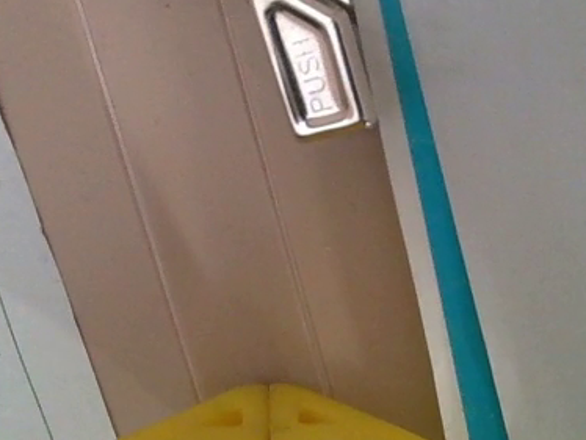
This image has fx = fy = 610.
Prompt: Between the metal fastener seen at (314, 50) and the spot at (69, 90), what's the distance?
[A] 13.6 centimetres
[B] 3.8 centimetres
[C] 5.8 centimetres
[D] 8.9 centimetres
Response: [B] 3.8 centimetres

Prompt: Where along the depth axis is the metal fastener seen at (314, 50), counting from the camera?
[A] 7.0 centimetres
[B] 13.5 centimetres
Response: [A] 7.0 centimetres

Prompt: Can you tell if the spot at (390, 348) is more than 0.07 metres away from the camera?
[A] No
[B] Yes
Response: [B] Yes

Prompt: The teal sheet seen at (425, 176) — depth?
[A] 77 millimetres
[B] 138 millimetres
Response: [A] 77 millimetres

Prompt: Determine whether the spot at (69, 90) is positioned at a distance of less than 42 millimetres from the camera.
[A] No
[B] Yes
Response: [A] No

